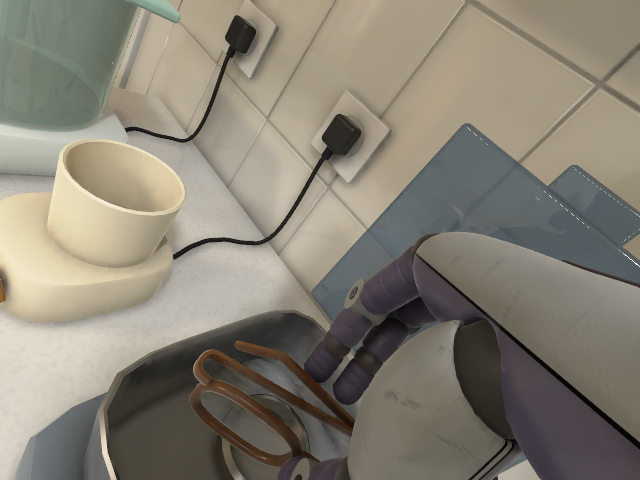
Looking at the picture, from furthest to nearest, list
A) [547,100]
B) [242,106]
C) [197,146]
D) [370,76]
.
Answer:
[197,146] → [242,106] → [370,76] → [547,100]

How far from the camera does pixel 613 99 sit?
12.05 inches

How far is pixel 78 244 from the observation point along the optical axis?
0.275m

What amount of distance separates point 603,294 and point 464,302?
2.9 cm

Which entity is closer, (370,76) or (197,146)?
(370,76)

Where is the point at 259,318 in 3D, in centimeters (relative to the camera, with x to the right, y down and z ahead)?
(-4.4, 5.7, 26.1)

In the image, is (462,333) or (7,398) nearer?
(462,333)

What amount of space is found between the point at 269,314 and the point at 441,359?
0.205 meters

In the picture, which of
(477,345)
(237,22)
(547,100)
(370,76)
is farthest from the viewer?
(237,22)

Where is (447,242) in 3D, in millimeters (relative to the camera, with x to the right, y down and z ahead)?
(40, 1, 113)

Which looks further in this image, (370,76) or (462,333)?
(370,76)

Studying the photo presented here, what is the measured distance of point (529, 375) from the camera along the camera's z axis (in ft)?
0.200

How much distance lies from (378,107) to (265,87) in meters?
0.195

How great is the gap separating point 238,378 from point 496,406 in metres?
0.246

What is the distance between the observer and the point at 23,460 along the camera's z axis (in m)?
0.196

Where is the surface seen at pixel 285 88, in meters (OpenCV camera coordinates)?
(-0.050, -0.218, 0.514)

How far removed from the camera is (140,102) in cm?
62.9

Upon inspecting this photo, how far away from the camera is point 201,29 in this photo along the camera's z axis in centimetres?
60.7

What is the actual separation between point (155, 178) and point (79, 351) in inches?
6.27

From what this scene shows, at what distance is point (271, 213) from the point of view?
0.545 m

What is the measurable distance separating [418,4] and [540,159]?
21.7cm

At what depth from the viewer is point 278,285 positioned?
19.18 inches

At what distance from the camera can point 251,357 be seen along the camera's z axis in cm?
29.9
